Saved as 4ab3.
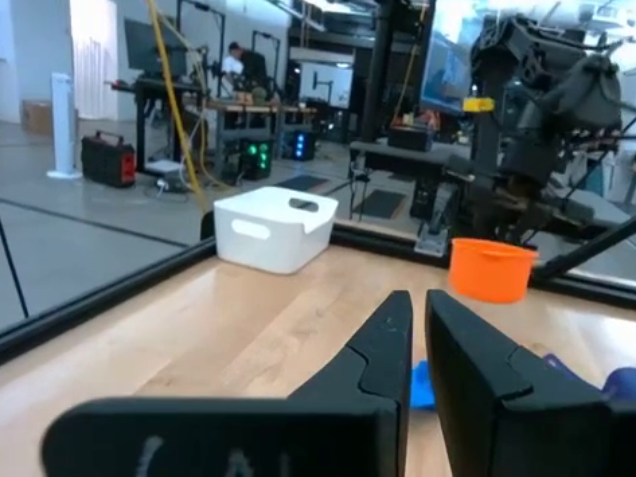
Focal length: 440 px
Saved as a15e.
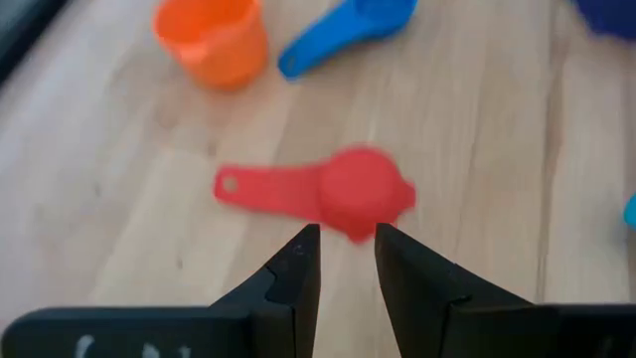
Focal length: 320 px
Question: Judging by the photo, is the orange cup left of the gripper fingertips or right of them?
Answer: left

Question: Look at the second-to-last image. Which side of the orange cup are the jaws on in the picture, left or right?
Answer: left

